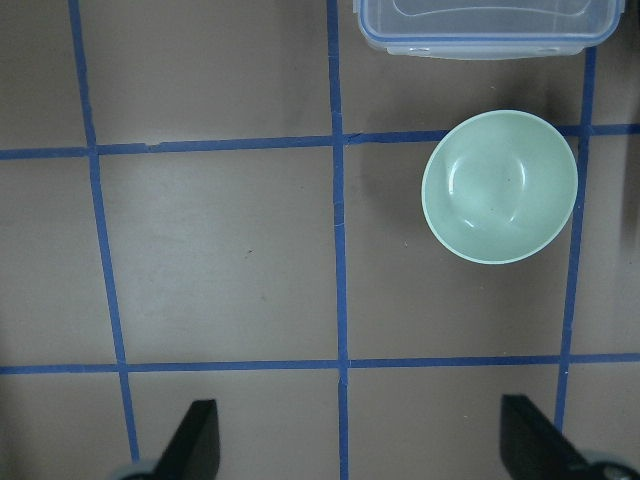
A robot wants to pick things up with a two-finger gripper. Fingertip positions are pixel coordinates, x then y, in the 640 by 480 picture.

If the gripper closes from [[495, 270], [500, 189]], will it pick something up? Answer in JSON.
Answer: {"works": true}

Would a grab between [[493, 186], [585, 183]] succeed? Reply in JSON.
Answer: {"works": true}

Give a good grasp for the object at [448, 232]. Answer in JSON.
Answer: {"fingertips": [[458, 263], [482, 201]]}

